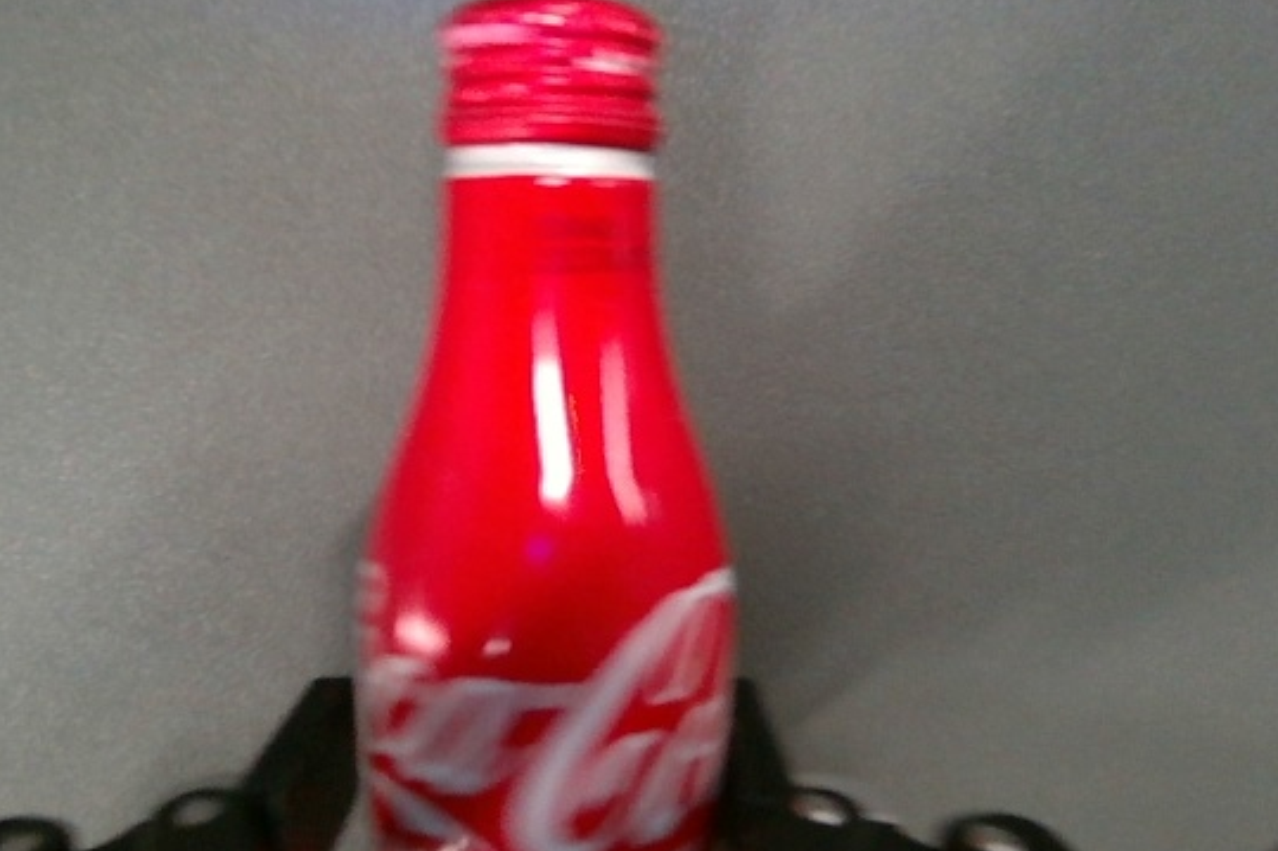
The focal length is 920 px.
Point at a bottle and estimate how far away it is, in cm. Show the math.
Location: (551, 477)
Edge pixels: (387, 482), (705, 482)
Span in pixels = 705 - 387 = 318 px
Real span ≈ 4.4 cm
Depth = focal length · real span / span in pixels = 920 · 4.4 / 318 = 12.7 cm
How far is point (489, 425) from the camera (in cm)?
11.9
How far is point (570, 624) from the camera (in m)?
0.113
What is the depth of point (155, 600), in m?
0.152
